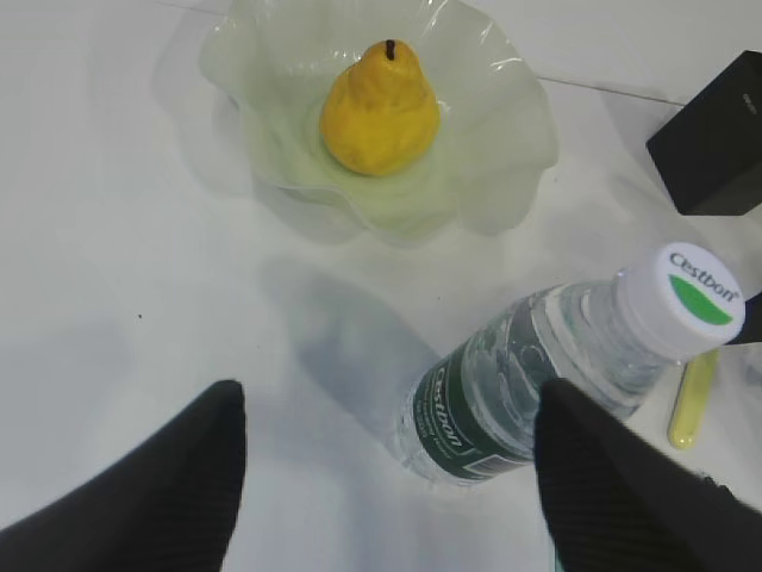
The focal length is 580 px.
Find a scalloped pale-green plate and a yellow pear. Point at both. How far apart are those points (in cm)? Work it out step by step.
Scalloped pale-green plate: at (500, 154), depth ≈ 40.0 cm
Yellow pear: at (379, 109), depth ≈ 32.9 cm
Difference in the image plane ≈ 8.3 cm
Depth difference = 40.0 - 32.9 = 7.1 cm
Straight-line distance = sqrt(difference in the image plane^2 + depth difference^2) = sqrt(8.3^2 + 7.1^2) = 10.9 cm
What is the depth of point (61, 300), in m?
0.28
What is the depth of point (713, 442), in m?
0.37
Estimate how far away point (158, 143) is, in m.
0.34
